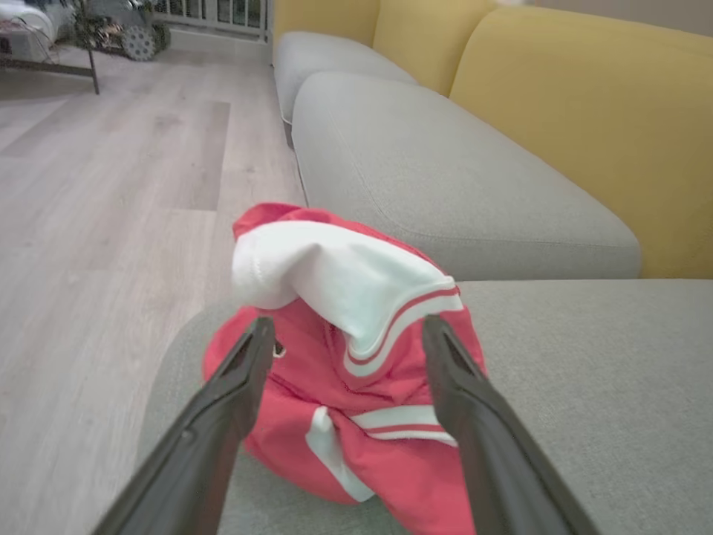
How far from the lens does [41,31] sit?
2.176 meters

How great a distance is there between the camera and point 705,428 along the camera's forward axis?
33.5 centimetres

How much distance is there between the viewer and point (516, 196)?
722mm

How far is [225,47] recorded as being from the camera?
10.192ft

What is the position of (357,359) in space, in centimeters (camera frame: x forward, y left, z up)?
(20.4, -0.1, -5.1)

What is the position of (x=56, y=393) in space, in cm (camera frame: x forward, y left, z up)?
(61.5, 51.8, -21.8)

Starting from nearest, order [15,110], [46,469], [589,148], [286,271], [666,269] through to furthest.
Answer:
[286,271]
[46,469]
[666,269]
[589,148]
[15,110]

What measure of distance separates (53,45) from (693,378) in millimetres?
3484

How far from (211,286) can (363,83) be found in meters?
0.882

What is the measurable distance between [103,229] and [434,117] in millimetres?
983

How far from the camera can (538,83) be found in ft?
3.491

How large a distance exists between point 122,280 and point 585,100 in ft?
3.904

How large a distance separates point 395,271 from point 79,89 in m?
2.360

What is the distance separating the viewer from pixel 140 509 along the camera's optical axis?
0.062 metres

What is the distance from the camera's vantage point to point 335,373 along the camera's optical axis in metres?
0.222

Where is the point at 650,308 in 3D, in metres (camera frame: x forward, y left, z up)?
(0.488, -0.382, -0.054)

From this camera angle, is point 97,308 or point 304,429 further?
point 97,308

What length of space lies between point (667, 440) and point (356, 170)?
0.619 metres

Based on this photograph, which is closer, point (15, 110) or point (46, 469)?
point (46, 469)

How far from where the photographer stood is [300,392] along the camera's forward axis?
8.70 inches

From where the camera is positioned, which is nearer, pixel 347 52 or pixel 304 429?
pixel 304 429

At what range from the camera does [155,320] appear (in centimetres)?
78.0

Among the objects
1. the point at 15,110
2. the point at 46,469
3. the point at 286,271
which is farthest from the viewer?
the point at 15,110
